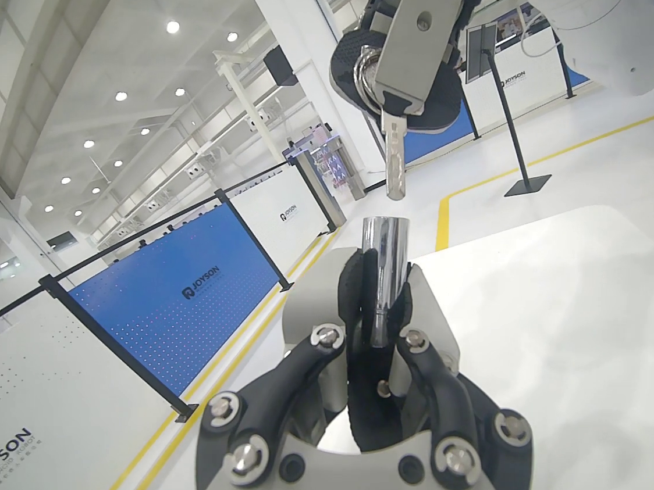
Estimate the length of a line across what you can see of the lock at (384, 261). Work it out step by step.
Actual size ≈ 4.8 cm
Edge pixels: (383, 345), (385, 216)
Size in the image = √((385 - 383)² + (345 - 216)²) = 129 px
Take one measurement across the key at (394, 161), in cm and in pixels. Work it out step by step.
Actual size ≈ 3.2 cm
Edge pixels: (394, 116), (394, 200)
Size in the image = 200 - 116 = 84 px
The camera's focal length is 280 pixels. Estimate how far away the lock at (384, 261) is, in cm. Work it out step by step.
Distance from the camera = focal length · actual size / size in the image = 280 · 4.8 / 129 = 10.4 cm
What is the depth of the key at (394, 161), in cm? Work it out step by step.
Distance from the camera = focal length · actual size / size in the image = 280 · 3.2 / 84 = 10.7 cm
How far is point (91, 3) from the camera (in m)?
3.086
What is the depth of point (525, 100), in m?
4.269
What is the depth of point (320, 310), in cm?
8.8
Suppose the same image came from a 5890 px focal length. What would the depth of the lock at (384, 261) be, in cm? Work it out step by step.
Distance from the camera = focal length · actual size / size in the image = 5890 · 4.8 / 129 = 219.2 cm
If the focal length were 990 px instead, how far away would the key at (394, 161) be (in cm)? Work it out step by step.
Distance from the camera = focal length · actual size / size in the image = 990 · 3.2 / 84 = 37.7 cm
